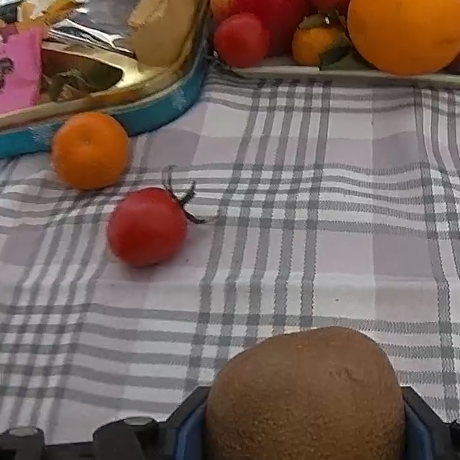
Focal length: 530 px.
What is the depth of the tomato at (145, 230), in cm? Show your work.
Real span ≈ 3.8 cm
Endpoints: (122, 260), (175, 194)
Apparent span = sqrt((175 - 122)^2 + (260 - 194)^2) = 85 px
Depth = focal length * real span / apparent span = 530 * 3.8 / 85 = 23.7 cm
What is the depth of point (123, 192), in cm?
26.8
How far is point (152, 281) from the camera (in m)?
0.227
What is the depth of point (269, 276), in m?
0.226
